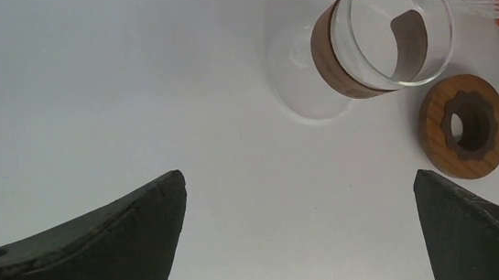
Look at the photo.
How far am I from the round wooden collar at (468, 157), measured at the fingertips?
0.265 m.

